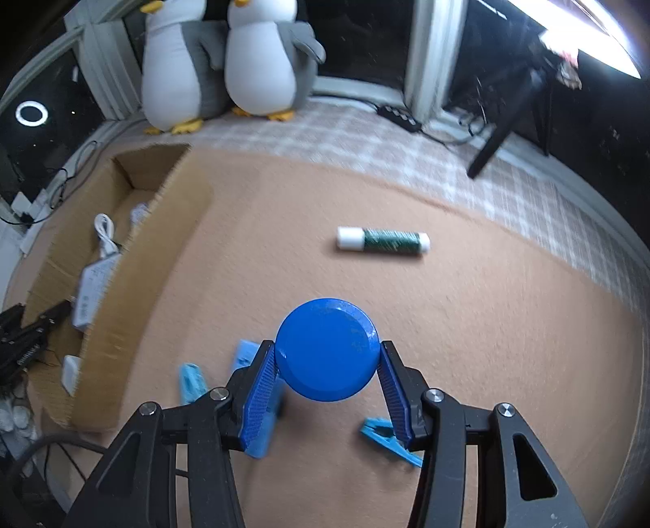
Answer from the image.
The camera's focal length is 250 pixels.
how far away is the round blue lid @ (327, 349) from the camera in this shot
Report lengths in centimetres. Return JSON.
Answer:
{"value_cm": 11.1}
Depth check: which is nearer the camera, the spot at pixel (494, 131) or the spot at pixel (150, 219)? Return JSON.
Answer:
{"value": "spot at pixel (150, 219)"}
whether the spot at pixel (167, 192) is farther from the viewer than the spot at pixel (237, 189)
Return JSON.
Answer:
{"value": false}
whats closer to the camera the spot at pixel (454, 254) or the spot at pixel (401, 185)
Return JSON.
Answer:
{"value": "spot at pixel (454, 254)"}
